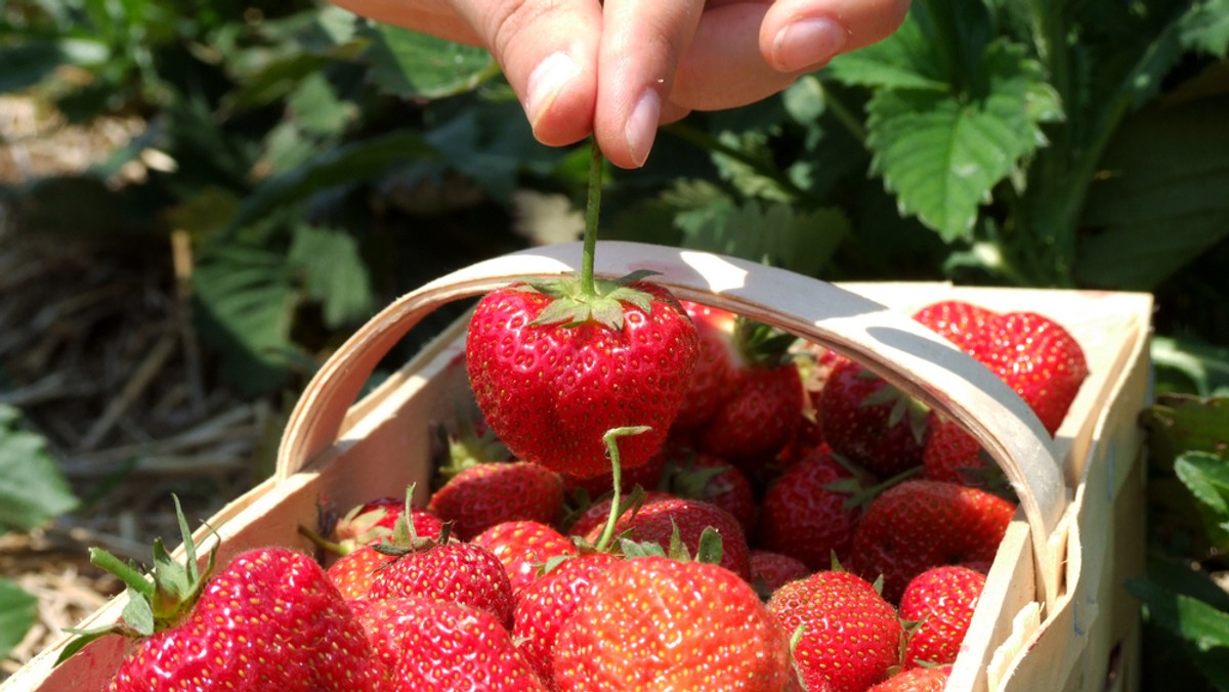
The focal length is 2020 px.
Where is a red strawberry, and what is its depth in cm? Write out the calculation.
Position in the image: (579, 369)
Endpoints: (471, 374), (694, 364)
Span in the image = √((694 − 471)² + (374 − 364)²) = 223 px
True span ≈ 4.1 cm
Distance from the camera = focal length × true span ÷ span in the image = 2020 × 4.1 ÷ 223 = 37.1 cm
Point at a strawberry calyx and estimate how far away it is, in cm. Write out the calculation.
Position in the image: (150, 590)
Endpoints: (55, 663), (219, 541)
Span in the image = √((219 − 55)² + (663 − 541)²) = 204 px
True span ≈ 3.3 cm
Distance from the camera = focal length × true span ÷ span in the image = 2020 × 3.3 ÷ 204 = 32.7 cm
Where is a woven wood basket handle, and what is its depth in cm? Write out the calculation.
Position in the image: (763, 304)
Endpoints: (376, 316), (1033, 415)
Span in the image = √((1033 − 376)² + (415 − 316)²) = 664 px
True span ≈ 12.4 cm
Distance from the camera = focal length × true span ÷ span in the image = 2020 × 12.4 ÷ 664 = 37.7 cm
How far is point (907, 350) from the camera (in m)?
0.368
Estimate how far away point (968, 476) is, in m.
0.430
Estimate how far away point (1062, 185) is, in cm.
57.2
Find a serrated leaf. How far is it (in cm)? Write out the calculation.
Position in the image: (958, 138)
Endpoints: (896, 191), (1039, 69)
Span in the image = √((1039 − 896)² + (191 − 69)²) = 188 px
True span ≈ 5.0 cm
Distance from the camera = focal length × true span ÷ span in the image = 2020 × 5.0 ÷ 188 = 53.7 cm
